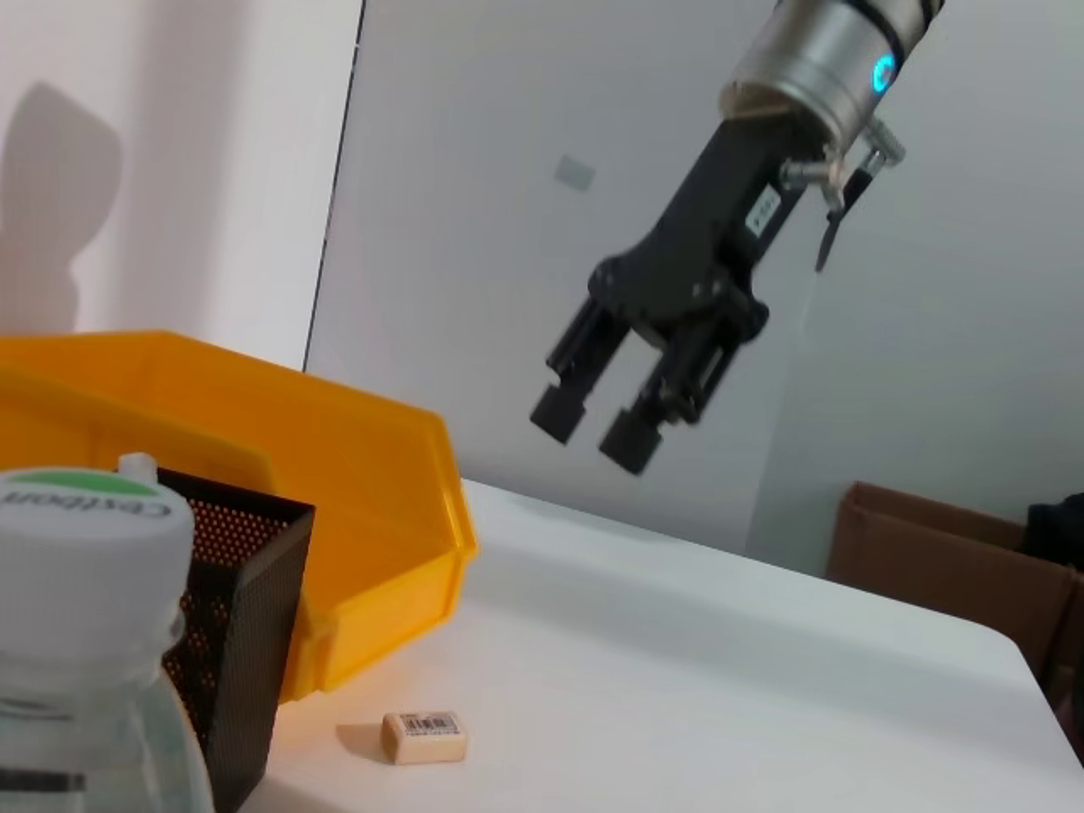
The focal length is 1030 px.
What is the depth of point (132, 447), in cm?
41.6
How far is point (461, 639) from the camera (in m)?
0.55
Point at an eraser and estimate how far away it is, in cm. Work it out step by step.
Location: (419, 737)
Edge pixels: (381, 739), (464, 736)
Size in pixels = sqrt((464 - 381)**2 + (739 - 736)**2) = 83 px
Real size ~ 3.4 cm
Depth = focal length * real size / size in pixels = 1030 * 3.4 / 83 = 42.2 cm
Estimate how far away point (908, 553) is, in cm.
236.6
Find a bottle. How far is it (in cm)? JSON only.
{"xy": [95, 542], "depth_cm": 13.7}
